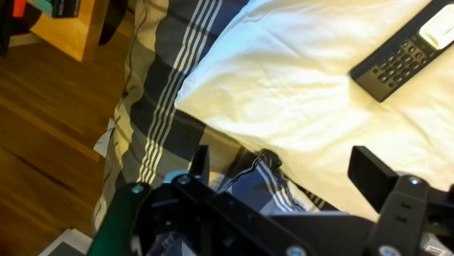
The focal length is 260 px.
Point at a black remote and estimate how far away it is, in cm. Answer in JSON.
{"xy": [407, 49], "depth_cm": 29.1}
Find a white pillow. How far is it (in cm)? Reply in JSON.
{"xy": [298, 89], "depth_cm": 34.7}
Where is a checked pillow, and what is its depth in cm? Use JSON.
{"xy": [254, 186], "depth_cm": 42.4}
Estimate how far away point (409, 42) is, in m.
0.288
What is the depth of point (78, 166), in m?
1.597
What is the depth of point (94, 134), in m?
1.463
